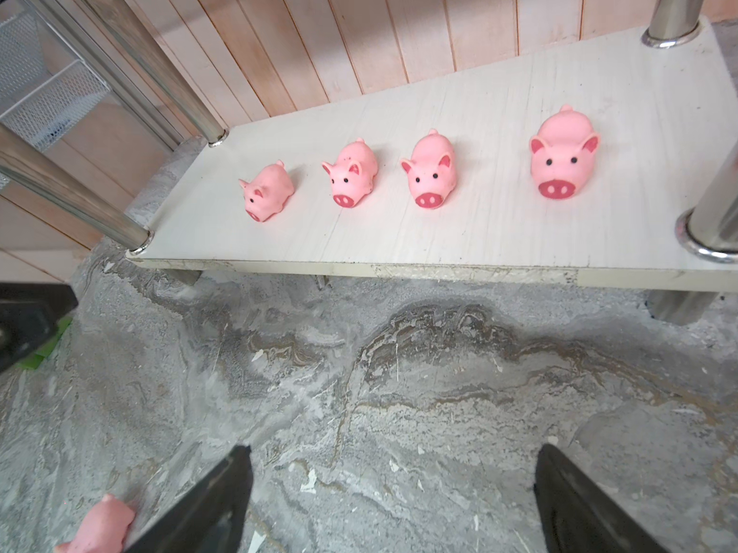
Which way, left or right, should you tell someone standing behind the camera and facing the same way to turn so the pink pig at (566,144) is straight ahead?
Answer:
Right.
If this photo were flipped left-to-right, would the figurine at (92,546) be to the right or left of the pink pig?
Answer:
Right.
Which half of the photo would you search to find the figurine, left or right?
Answer:
Left.
If the picture were mirrored top-to-bottom, would the pink pig then sit nearer the top edge than the figurine?
Answer:
No.
